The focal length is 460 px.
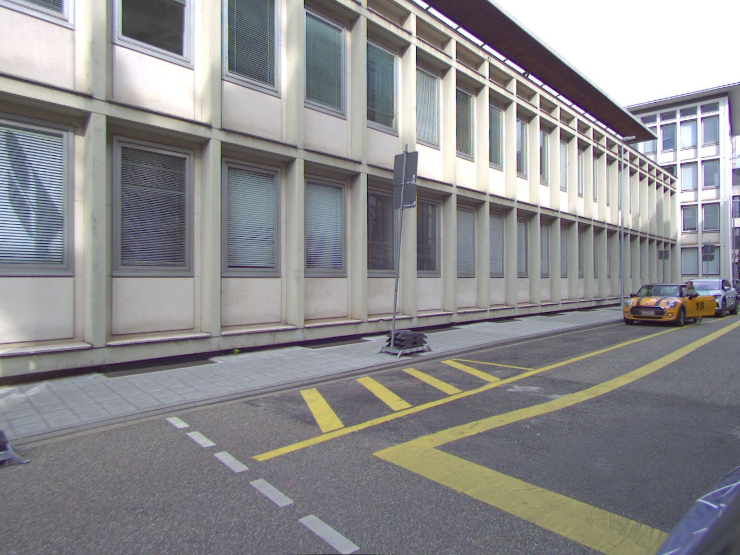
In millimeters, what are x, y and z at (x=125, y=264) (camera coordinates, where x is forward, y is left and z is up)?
(7385, 4051, 203)

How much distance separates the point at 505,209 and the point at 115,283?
43.8 feet

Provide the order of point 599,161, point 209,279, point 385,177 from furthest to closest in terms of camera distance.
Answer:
point 599,161, point 385,177, point 209,279

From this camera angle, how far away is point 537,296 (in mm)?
18151

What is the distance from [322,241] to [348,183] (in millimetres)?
1611

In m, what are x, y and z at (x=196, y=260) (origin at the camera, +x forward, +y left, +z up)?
(8.32, 3.21, 0.30)

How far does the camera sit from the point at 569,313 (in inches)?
730

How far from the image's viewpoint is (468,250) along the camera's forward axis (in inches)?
600

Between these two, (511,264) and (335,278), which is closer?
(335,278)

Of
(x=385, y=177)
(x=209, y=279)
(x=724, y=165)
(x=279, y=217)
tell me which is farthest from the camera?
(x=724, y=165)

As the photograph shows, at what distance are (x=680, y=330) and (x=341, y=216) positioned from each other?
10430 millimetres

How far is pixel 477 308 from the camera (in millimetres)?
14689

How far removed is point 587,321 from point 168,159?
44.6ft

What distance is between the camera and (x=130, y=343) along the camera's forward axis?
715 centimetres

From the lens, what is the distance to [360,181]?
11.1 m

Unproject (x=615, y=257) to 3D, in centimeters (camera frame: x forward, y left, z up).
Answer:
(2530, -1304, 105)

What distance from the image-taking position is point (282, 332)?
9.31m

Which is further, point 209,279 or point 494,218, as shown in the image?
point 494,218

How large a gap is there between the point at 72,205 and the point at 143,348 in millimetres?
2421

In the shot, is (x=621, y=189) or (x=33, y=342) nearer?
(x=33, y=342)

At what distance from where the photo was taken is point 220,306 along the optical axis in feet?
27.6

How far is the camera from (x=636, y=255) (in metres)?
28.1

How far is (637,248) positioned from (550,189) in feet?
39.6
